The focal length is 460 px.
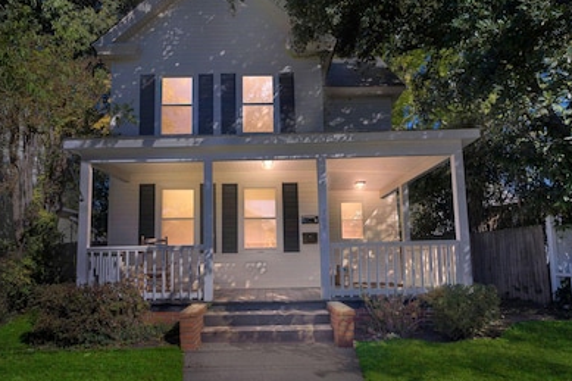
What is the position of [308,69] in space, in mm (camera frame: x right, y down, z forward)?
(517, -2945, 11473)

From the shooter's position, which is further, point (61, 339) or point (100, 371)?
point (61, 339)

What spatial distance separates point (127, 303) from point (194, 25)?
728 centimetres

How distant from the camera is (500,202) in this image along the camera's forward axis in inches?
556

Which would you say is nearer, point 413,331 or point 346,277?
point 413,331

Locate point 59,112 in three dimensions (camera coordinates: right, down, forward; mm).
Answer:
(-5153, -1762, 10256)

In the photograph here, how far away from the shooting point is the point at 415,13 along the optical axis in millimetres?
9633

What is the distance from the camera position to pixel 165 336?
7.32 metres

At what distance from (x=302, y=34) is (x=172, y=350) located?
24.1 ft

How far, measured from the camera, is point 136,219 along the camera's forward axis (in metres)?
11.0

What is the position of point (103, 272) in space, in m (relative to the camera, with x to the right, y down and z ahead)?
(-3.56, 1.61, 8.71)

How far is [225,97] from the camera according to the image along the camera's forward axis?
440 inches

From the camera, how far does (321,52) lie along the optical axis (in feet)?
36.6

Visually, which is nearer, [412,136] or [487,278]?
[412,136]

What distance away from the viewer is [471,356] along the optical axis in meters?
6.09

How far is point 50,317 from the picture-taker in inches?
272

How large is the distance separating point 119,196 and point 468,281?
801cm

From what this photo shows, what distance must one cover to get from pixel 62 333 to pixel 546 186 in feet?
32.2

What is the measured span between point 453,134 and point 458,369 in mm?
4827

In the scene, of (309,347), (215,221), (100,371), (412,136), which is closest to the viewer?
(100,371)

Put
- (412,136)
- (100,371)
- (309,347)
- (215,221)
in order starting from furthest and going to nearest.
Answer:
(215,221)
(412,136)
(309,347)
(100,371)

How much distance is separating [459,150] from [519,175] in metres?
3.80

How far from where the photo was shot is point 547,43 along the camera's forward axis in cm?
739
